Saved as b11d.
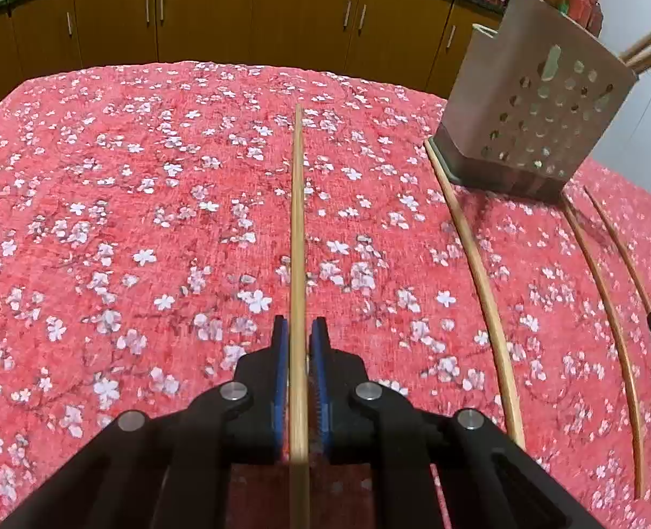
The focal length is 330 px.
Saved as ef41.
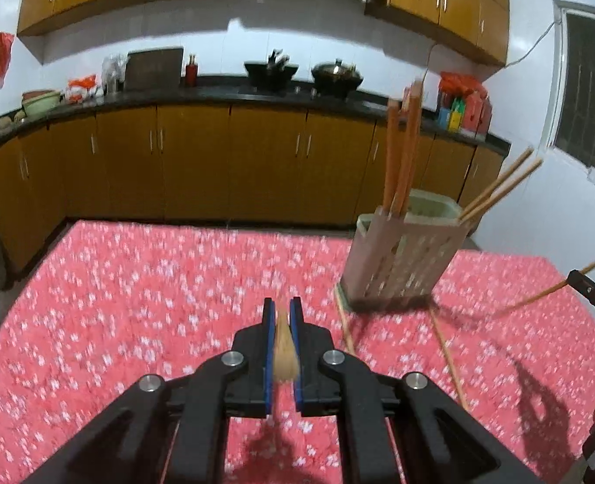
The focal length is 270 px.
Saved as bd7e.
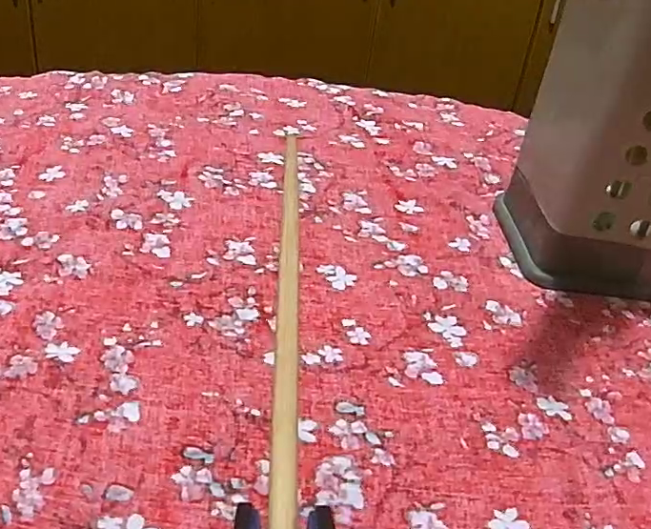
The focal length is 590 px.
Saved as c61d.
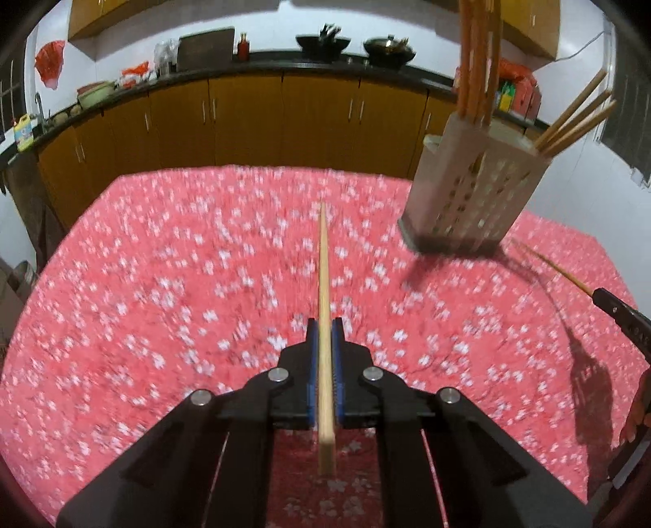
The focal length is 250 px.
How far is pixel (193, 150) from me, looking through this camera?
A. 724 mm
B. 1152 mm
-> B.
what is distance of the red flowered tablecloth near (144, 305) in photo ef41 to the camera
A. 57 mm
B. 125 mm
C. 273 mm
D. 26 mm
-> C.
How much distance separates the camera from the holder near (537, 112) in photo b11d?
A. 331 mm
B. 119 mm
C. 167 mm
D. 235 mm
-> C.
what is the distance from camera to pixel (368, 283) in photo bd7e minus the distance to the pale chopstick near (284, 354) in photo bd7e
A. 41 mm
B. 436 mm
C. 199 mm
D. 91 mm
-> A.
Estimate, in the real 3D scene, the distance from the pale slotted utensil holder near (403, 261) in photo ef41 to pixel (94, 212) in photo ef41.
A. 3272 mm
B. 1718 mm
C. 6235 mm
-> B.
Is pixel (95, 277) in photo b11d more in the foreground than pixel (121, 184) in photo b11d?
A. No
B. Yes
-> B.
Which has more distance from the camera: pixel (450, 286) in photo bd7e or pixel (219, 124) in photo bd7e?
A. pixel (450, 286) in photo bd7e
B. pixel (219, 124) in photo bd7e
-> B.
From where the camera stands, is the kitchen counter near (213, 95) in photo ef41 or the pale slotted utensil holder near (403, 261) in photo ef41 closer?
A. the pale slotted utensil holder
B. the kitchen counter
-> A.
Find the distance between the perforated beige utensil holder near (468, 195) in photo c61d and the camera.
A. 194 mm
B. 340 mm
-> A.
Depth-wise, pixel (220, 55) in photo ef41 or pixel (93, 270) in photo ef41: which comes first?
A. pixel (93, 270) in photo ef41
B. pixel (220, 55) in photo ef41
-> A.
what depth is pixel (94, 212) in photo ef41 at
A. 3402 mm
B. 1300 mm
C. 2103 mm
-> B.
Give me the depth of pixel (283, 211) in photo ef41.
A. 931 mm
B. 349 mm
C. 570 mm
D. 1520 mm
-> D.
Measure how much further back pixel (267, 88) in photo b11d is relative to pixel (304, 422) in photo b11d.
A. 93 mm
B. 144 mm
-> B.
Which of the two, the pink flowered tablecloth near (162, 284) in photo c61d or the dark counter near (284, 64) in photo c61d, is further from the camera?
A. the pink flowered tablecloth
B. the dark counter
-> B.
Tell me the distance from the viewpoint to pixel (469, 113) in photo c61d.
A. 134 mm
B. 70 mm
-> A.
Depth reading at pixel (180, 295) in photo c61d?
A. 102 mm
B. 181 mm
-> B.
